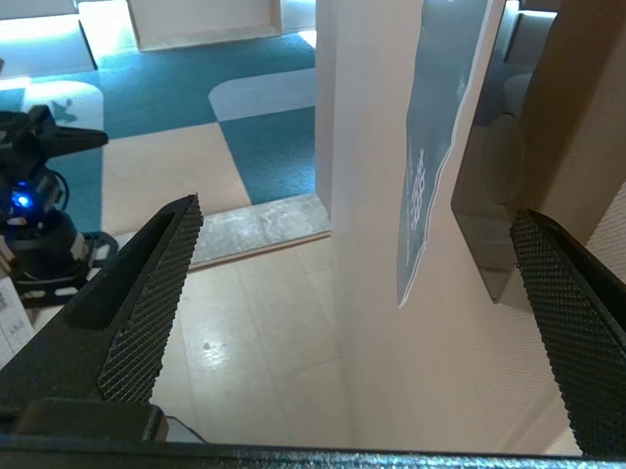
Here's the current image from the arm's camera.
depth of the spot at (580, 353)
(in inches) 3.5 in
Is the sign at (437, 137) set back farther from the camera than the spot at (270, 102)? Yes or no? No
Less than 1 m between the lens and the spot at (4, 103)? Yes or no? No
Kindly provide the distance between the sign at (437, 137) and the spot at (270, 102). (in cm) 222.6 cm
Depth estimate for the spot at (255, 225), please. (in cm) 147.9 cm
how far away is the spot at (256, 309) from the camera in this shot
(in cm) 123.3 cm
